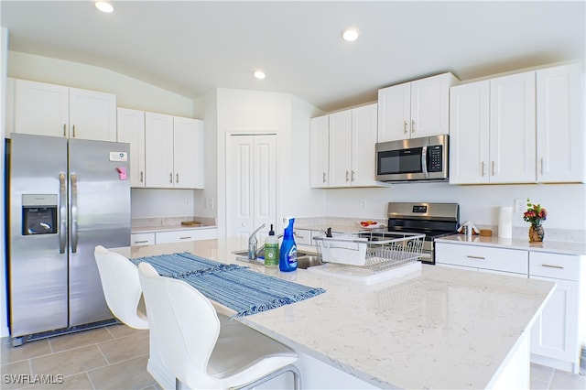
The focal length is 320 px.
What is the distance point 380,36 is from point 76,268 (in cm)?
328

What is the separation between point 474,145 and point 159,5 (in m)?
2.78

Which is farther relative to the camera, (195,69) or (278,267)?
(195,69)

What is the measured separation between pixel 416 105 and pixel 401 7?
1071mm

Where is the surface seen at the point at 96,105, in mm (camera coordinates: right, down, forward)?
(-2065, -939, 3389)

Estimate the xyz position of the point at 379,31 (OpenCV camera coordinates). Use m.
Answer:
(0.67, -1.27, 2.50)

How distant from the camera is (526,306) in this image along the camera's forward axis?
3.34ft

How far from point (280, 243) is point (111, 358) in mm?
1857

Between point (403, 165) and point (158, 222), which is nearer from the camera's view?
point (403, 165)

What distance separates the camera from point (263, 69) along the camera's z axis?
3.34m

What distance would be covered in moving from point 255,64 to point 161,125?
1.44 meters

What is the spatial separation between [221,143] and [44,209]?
1877 mm

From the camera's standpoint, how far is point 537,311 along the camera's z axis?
0.98 m

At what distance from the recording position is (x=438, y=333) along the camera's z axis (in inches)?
31.8

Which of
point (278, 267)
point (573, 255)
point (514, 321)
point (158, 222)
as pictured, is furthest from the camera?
point (158, 222)

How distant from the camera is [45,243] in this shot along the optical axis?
275 cm

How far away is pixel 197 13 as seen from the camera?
2512 mm

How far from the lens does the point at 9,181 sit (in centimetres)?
264

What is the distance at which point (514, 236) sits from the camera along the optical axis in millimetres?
2781

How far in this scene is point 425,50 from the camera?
8.77ft

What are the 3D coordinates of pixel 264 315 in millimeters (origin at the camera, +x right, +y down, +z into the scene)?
(-87, 361, 967)

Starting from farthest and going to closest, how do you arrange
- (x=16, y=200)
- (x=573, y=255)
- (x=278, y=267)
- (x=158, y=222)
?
(x=158, y=222), (x=16, y=200), (x=573, y=255), (x=278, y=267)

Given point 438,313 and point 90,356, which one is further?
point 90,356
